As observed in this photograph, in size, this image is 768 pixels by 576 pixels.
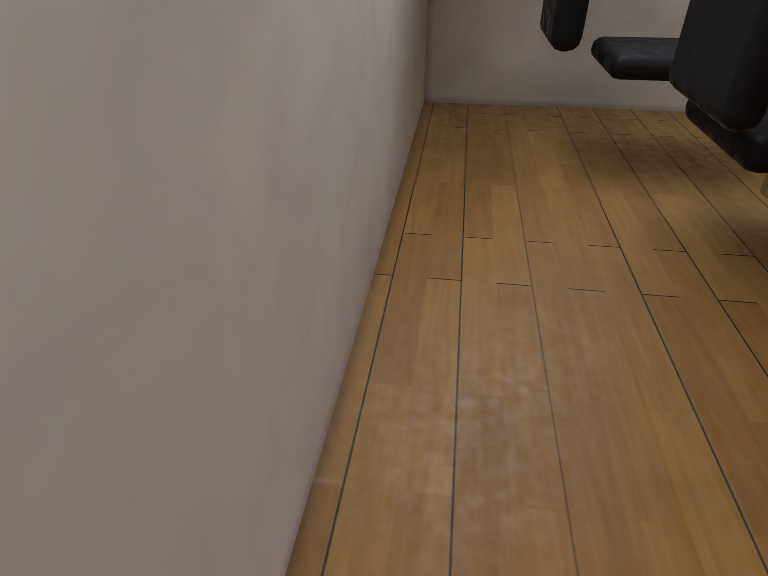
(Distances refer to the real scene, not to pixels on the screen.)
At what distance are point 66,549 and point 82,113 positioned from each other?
0.315 m

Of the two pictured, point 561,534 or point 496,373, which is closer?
point 561,534

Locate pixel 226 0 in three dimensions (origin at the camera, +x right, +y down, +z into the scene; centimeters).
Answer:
(-17.1, -31.2, 56.8)

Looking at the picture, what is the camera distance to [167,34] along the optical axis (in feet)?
1.513

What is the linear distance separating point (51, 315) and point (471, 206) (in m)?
2.082

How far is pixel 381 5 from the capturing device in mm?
1581

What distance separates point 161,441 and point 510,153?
265.8cm

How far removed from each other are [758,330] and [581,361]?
0.597 m

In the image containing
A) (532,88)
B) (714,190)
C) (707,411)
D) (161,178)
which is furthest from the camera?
(532,88)

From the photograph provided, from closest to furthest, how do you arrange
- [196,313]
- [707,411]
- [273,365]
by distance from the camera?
1. [196,313]
2. [273,365]
3. [707,411]

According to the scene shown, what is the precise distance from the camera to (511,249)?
199.8 cm

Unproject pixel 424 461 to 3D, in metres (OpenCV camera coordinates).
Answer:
(0.093, 0.400, 1.205)

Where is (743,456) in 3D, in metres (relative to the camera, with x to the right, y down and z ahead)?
(0.834, 0.391, 1.215)

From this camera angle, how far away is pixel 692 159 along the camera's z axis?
2766 millimetres

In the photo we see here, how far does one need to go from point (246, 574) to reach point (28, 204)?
2.162 ft

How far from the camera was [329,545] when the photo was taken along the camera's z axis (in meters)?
1.042

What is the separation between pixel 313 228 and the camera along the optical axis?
1002 mm

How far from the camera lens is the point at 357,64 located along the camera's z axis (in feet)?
4.245

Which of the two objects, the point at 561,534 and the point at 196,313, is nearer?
the point at 196,313

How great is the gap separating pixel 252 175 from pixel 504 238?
153.2 cm

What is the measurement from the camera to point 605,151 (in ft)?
9.407

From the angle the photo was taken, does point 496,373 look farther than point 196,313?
Yes

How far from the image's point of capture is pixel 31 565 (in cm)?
35.1
